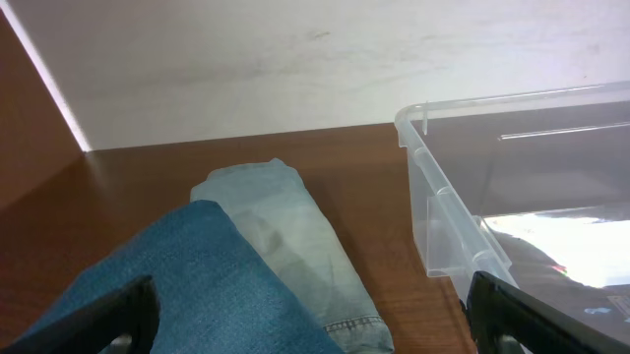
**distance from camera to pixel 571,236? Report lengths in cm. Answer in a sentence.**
From where the picture was taken, pixel 571,236 is about 31.0 centimeters away.

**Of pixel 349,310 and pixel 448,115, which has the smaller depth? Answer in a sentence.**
Comparing how far pixel 349,310 and pixel 448,115 are from the camera, the nearer is pixel 349,310.

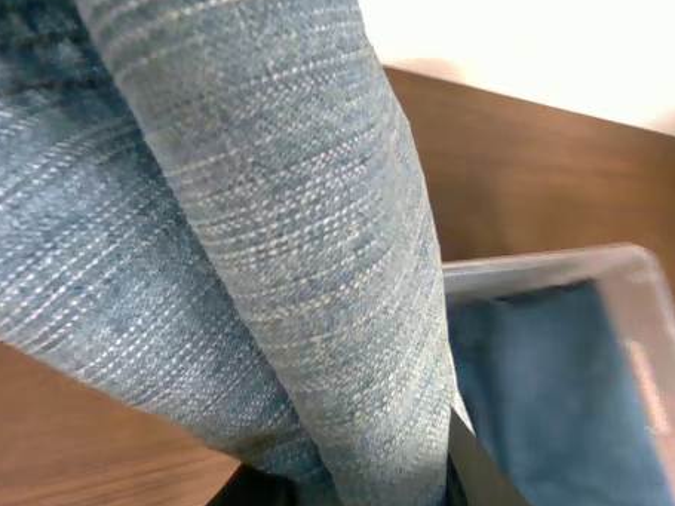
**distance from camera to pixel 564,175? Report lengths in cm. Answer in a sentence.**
From where the picture was taken, pixel 564,175 is about 64.2 centimeters away.

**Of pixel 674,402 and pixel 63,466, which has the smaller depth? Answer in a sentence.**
Comparing how far pixel 674,402 and pixel 63,466 are from the camera, the nearer is pixel 63,466.

